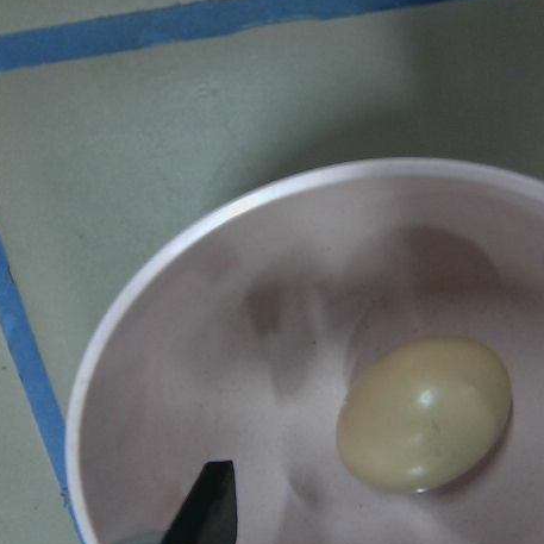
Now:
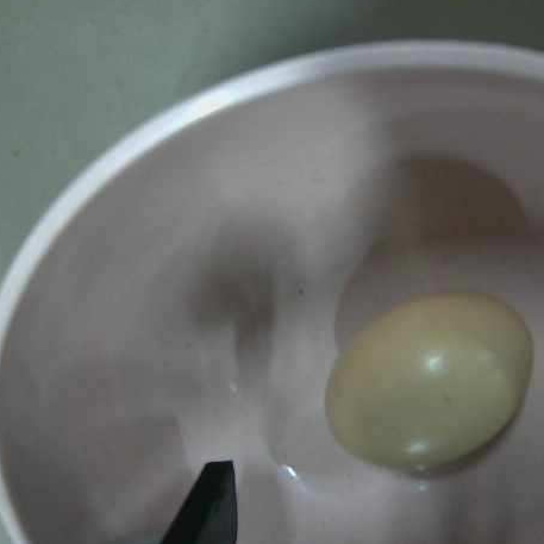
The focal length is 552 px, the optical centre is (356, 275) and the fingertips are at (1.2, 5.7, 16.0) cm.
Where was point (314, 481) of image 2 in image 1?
[330, 511]
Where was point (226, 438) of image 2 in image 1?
[253, 471]
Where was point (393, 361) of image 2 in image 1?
[392, 397]
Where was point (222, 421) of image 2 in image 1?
[248, 455]
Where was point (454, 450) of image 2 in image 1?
[445, 472]
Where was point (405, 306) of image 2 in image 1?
[401, 351]
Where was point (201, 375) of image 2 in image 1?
[231, 414]
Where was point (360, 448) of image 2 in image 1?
[364, 471]
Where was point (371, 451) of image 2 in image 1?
[374, 474]
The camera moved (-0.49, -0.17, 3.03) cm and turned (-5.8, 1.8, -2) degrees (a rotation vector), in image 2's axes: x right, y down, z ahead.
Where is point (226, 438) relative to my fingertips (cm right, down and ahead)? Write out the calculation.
In image 1: (253, 471)
Lens distortion: small
Corrected for the turn = (253, 471) rotated by (5.8, -1.8, 2) degrees = (233, 407)
Shift in y = 407 - 438 = -31 px
Pixels from centre = 407 - 275 = 132 px
Depth = (focal length · move down - pixels from centre · move ahead) / shift = (552 · (-0.17) - 132 · 3.03) / (-31) = (-93.84 - 399.96) / (-31) = -493.8 / (-31) = 15.9 cm
Right of the camera = (x - centre x) · depth / focal length = (226 - 356) · 15.9 / 552 = -3.7 cm
Down from the camera = (y - centre y) · depth / focal length = (438 - 275) · 15.9 / 552 = 4.7 cm
From the fingertips = (right, down, depth) - fingertips = (-3.7, 4.7, 15.9) - (1.2, 5.7, 16.0) = (-4.9, -1.0, -0.1) cm
Between the fingers? maybe
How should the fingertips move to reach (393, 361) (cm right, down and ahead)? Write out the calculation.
In image 1: (392, 397)
Lens distortion: small
Corrected for the turn = (392, 397) rotated by (5.8, -1.8, 2) degrees = (371, 340)
Shift in x = 371 - 393 = -22 px
Pixels from centre = 371 - 356 = 15 px
Depth = (focal length · move right - pixels from centre · move ahead) / shift = (552 · (-0.49) - 15 · 3.03) / (-22) = (-270.48 - 45.45) / (-22) = -315.93 / (-22) = 14.4 cm
Right of the camera = (x - centre x) · depth / focal length = (393 - 356) · 14.4 / 552 = 1.0 cm
Down from the camera = (y - centre y) · depth / focal length = (361 - 275) · 14.4 / 552 = 2.2 cm
From the fingertips = (right, down, depth) - fingertips = (1.0, 2.2, 14.4) - (1.2, 5.7, 16.0) = (-0.2, -3.5, -1.6) cm
Between the fingers? no
